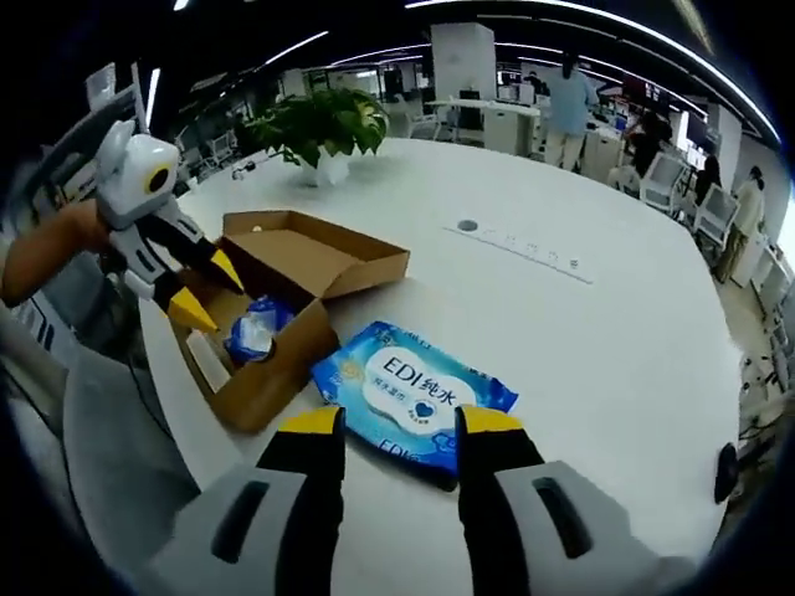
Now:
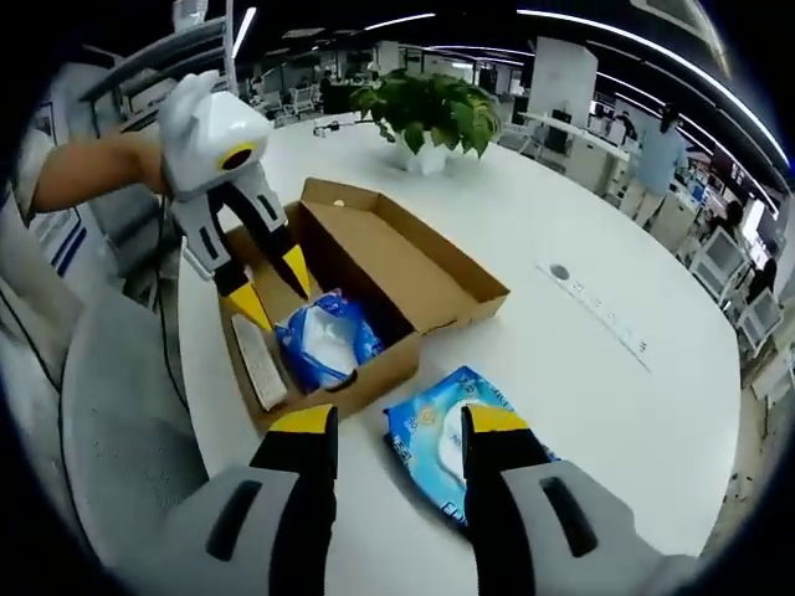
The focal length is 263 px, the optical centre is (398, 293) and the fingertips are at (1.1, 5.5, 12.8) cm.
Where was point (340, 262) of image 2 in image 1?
[267, 276]
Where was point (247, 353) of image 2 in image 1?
[203, 364]
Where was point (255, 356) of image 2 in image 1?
[209, 365]
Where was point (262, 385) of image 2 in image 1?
[215, 380]
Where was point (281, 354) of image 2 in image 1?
[229, 357]
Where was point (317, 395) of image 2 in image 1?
[248, 367]
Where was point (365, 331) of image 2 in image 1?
[288, 317]
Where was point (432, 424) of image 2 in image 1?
[356, 376]
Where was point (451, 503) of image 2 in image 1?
[388, 440]
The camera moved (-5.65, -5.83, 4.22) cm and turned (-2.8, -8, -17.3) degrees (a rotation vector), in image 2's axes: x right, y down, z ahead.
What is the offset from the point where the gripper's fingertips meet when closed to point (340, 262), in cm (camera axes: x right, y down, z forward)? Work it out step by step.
Match in image 1: (267, 276)
Lens distortion: too large to triangulate
Estimated depth: about 30.5 cm
Right of the camera: about -6.9 cm
Down from the camera: about -3.7 cm
From the fingertips = (right, down, depth) - fingertips = (-6.9, -3.7, 30.5) - (1.1, 5.5, 12.8) = (-8.0, -9.2, 17.7) cm
Would closing now pinch that exact spot? no
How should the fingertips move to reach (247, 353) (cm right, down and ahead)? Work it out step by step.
Match in image 1: (203, 364)
Lens distortion: too large to triangulate
Estimated depth: about 22.2 cm
Right of the camera: about -14.8 cm
Down from the camera: about 5.8 cm
From the fingertips = (right, down, depth) - fingertips = (-14.8, 5.8, 22.2) - (1.1, 5.5, 12.8) = (-15.9, 0.3, 9.4) cm
Would closing now pinch that exact spot? no
